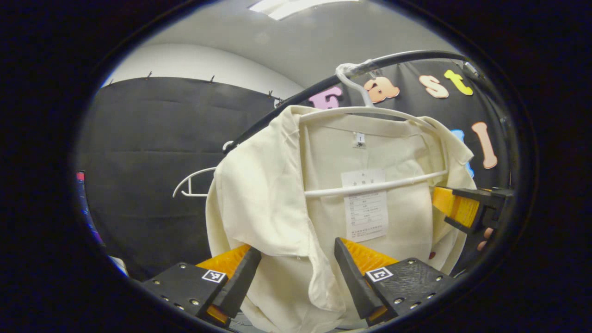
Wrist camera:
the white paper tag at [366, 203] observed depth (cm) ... 14.7
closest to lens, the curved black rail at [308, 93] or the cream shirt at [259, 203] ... cream shirt
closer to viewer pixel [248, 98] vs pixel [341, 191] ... pixel [341, 191]
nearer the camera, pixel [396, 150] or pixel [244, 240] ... pixel [244, 240]
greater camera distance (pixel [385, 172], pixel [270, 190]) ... pixel [385, 172]
